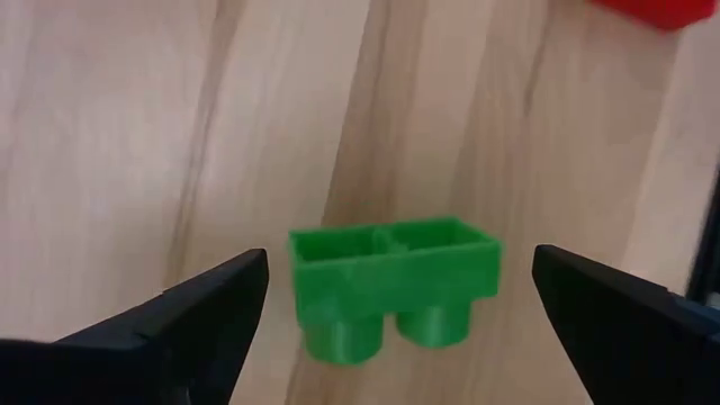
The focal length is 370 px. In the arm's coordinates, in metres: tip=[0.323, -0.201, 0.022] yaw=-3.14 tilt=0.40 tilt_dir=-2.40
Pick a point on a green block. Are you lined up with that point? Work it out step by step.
Green block: pixel (411, 269)
Going straight down, the gripper lands at: (396, 269)
Error right in the picture ~ 0.002 m
Error up in the picture ~ 0.001 m
Picture right, in the arm's axes = (cos(yaw), sin(yaw)) = (cos(-3.14), sin(-3.14)) = (-1.000, -0.002)
Picture up, in the arm's axes = (-sin(yaw), cos(yaw)) = (0.002, -1.000)
Move = error right * picture right + error up * picture up = 0.002 * (-1.000, -0.002) + 0.001 * (0.002, -1.000) = (-0.002, -0.001) m
Goal = tip + move = (0.323, -0.201) + (-0.002, -0.001) = (0.321, -0.202) m
Length of the move = sqrt((-0.002)**2 + (-0.001)**2) = 0.002 m
Lined up (within 0.02 m)? 0.002 < 0.02, so yes
